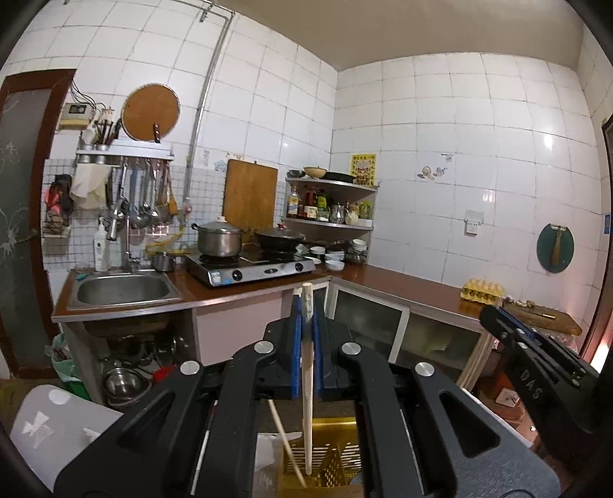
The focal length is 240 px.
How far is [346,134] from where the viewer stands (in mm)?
2063

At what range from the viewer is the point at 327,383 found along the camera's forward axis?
63 millimetres

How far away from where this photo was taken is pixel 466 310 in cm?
103.0

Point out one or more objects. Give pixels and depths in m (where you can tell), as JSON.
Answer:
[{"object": "pale wooden chopstick", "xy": [307, 367], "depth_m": 0.102}, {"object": "kitchen counter", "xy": [402, 283], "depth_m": 1.479}, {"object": "egg tray", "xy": [482, 293], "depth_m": 1.109}, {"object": "sink", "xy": [122, 290], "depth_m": 0.786}, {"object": "gas stove", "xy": [249, 268], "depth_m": 1.133}, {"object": "yellow slotted utensil basket", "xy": [336, 459]}]

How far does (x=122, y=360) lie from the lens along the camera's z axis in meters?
0.89

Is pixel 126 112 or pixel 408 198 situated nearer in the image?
pixel 126 112

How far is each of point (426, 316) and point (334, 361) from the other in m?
1.26

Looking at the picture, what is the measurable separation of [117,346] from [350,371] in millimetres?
1539

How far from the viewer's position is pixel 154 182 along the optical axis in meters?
1.09

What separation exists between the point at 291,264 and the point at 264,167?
30.55 inches

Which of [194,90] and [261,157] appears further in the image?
[261,157]

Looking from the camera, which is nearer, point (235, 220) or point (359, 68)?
point (235, 220)

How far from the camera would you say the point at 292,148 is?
1.84 meters

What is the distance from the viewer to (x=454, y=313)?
3.247ft

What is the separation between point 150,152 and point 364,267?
168.6 centimetres

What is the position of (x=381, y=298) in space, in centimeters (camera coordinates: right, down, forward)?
(42.6, 30.5, 127.5)

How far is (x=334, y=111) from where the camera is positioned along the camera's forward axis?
2139 mm

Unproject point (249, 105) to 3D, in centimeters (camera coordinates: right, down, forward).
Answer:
(-41.3, -99.7, 146.5)
